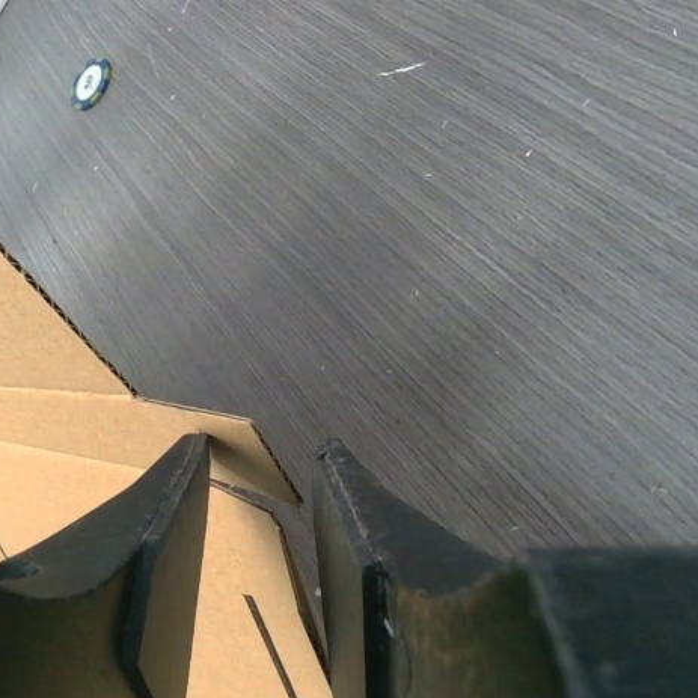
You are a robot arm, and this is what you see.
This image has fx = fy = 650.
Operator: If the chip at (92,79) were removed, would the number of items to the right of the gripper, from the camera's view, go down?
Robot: no
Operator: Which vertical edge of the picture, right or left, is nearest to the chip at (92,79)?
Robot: left
